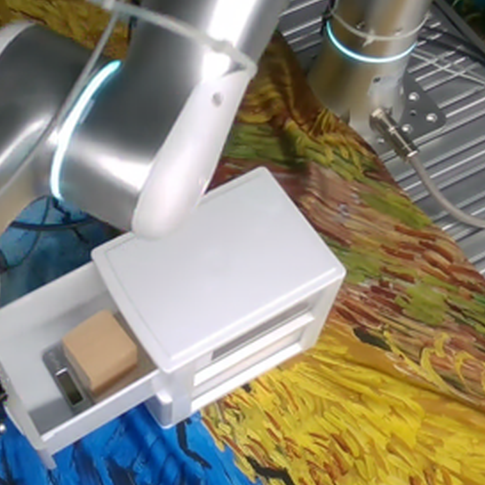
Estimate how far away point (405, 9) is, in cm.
101.6
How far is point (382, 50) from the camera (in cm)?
107.7
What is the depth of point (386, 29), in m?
1.044
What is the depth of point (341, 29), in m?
1.084
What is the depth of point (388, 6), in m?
1.012
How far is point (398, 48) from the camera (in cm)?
108.0
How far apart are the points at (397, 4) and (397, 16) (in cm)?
2.1
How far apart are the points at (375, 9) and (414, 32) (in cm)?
8.0
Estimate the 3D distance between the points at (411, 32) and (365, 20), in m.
0.068
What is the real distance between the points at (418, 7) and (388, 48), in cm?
7.0
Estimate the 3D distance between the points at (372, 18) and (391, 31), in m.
0.033
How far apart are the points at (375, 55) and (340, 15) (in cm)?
7.2
